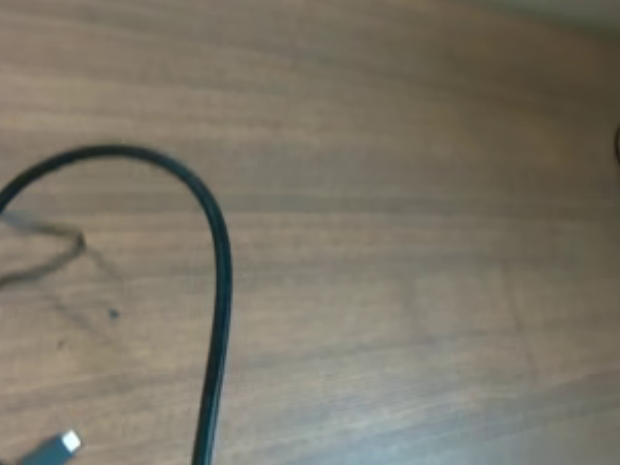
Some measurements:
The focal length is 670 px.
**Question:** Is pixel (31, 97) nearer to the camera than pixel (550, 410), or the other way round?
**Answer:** pixel (31, 97)

